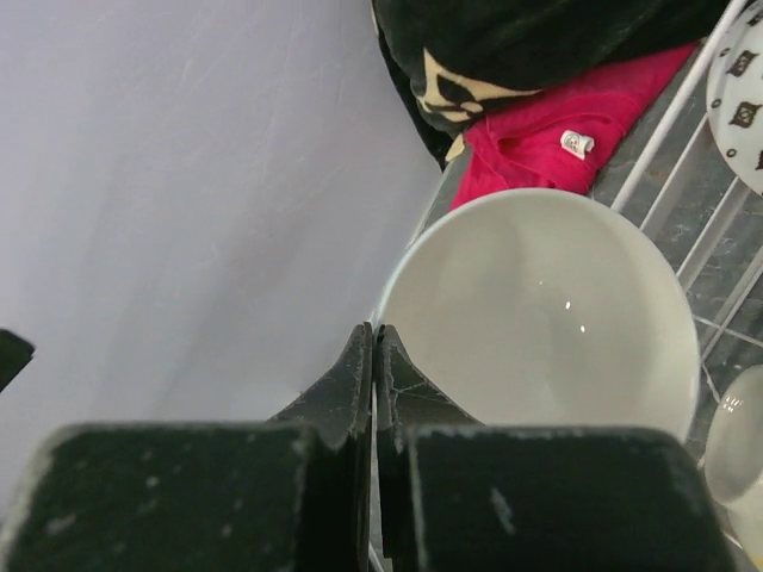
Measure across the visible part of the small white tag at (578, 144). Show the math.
True span ≈ 2.8 cm
Endpoints: (561, 136), (590, 150)
Span in the image = √((590 − 561)² + (150 − 136)²) = 32 px
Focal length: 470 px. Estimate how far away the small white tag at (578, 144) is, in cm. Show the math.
Distance from the camera = focal length × true span ÷ span in the image = 470 × 2.8 ÷ 32 = 41.1 cm
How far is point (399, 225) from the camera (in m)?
0.677
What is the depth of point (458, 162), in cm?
56.7
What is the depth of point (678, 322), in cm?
15.5
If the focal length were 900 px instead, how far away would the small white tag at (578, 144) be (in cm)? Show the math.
Distance from the camera = focal length × true span ÷ span in the image = 900 × 2.8 ÷ 32 = 78.8 cm
